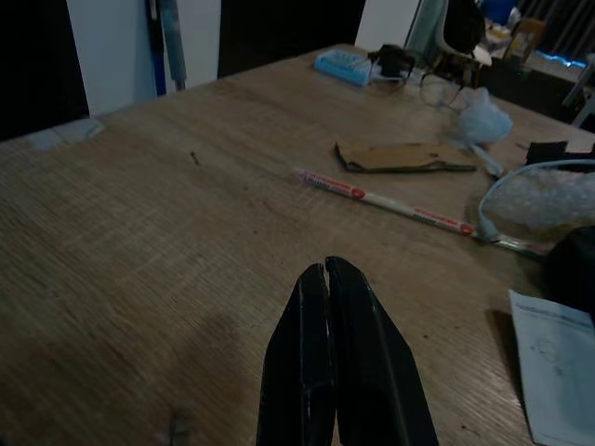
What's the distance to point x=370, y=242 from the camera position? I'd estimate 25.5 cm.
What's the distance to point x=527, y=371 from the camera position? I'd estimate 19.3 cm.
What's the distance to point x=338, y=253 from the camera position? I'd estimate 24.1 cm.
